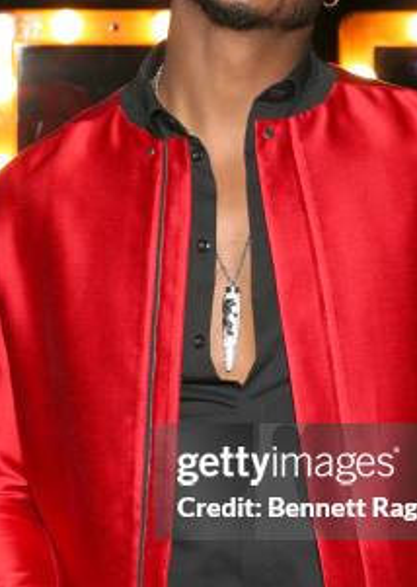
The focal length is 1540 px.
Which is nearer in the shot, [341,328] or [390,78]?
[341,328]

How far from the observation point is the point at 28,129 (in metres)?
5.30

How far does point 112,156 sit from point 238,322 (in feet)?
0.75

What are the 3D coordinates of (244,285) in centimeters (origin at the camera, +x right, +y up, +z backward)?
(4, 1, -157)

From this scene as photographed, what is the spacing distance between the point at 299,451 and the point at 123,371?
0.19 meters

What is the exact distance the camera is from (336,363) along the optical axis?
1.50 m

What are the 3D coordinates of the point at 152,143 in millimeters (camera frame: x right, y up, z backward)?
(-59, 158, -1621)

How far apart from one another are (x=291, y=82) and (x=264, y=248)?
0.19 m

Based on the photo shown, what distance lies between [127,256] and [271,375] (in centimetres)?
19

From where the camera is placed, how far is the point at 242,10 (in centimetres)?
158

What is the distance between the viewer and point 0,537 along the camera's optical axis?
1548 millimetres

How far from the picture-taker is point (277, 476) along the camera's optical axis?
1.51m

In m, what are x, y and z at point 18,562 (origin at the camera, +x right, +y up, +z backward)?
(-0.19, -0.27, -1.54)

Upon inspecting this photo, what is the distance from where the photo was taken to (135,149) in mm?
1624

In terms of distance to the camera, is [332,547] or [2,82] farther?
[2,82]

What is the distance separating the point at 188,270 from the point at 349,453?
25 cm

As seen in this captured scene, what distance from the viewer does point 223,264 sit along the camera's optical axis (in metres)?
1.59

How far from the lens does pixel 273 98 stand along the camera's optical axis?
162 centimetres

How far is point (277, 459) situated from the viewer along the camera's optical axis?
152cm

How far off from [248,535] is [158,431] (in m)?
0.13
